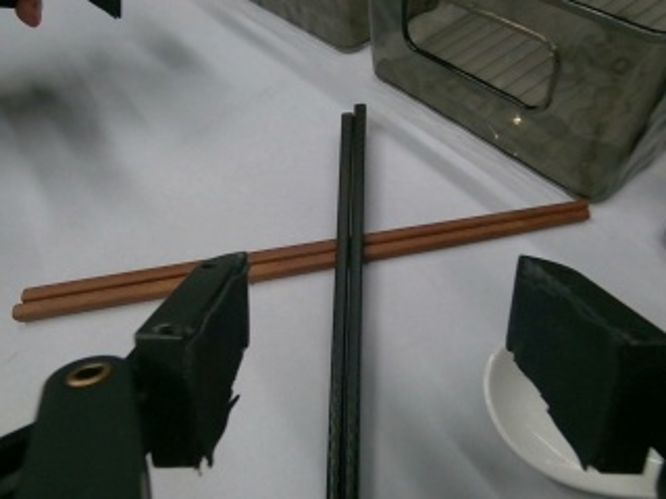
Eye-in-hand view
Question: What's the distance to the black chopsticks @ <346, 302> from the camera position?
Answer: Its depth is about 7.0 inches.

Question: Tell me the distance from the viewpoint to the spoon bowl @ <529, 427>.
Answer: The spoon bowl @ <529, 427> sits about 5.4 inches away.

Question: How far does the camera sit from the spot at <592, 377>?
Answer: It's about 2.8 inches away.

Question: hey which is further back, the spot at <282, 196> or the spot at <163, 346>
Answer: The spot at <282, 196>, by depth.

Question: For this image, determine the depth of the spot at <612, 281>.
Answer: Estimated at 6.7 inches.

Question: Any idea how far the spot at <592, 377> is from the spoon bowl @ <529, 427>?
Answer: Roughly 3.0 inches in a straight line.

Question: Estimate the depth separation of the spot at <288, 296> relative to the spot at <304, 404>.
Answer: Around 1.1 inches deeper.

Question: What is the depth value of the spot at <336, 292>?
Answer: Looks like 7.1 inches.

